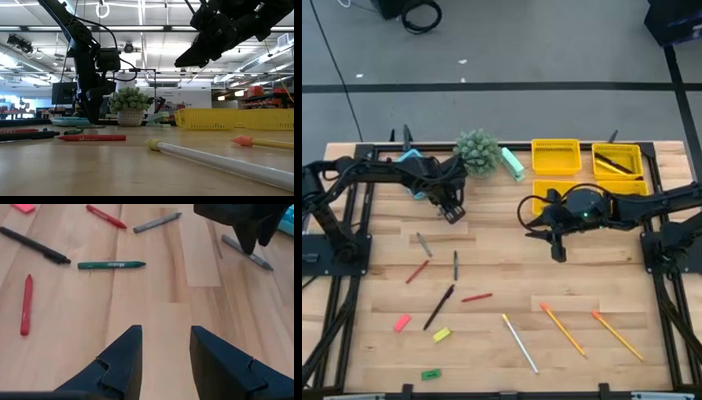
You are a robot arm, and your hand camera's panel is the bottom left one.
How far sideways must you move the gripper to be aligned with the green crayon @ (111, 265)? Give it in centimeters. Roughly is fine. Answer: Left by 5 cm
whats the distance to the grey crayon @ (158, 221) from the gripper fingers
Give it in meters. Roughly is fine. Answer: 0.33 m
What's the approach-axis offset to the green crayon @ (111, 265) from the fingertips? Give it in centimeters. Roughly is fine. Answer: 24 cm
